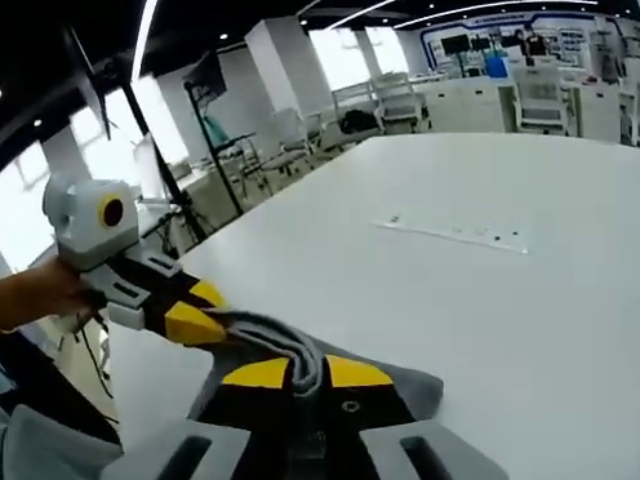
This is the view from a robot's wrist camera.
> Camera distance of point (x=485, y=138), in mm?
709 mm
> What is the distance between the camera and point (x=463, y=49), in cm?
386.8 cm
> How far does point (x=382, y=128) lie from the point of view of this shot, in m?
2.409 m
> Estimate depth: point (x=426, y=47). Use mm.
5533 mm
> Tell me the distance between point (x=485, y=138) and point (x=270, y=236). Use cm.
71.9 cm
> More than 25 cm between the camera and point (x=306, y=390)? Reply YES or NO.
NO
